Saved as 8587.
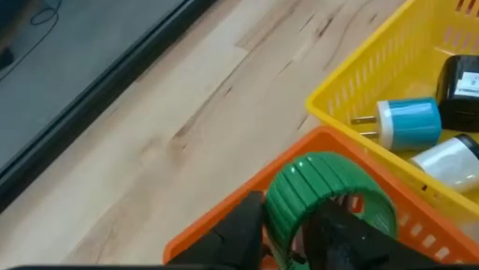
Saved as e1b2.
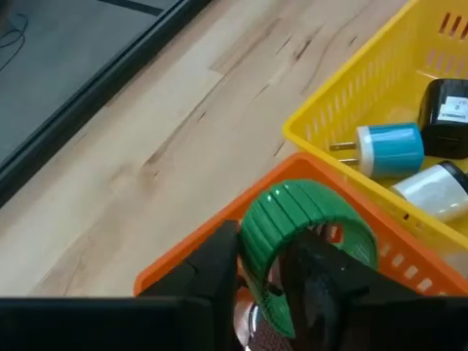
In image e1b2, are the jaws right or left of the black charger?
left
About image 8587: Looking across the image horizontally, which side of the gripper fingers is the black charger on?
right
